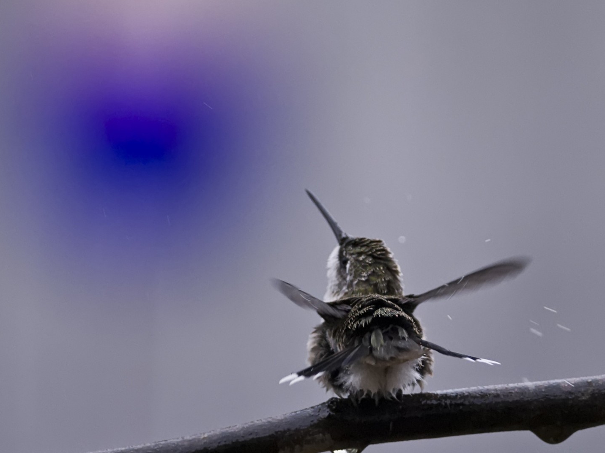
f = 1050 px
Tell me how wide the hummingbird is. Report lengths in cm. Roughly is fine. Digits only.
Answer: 8
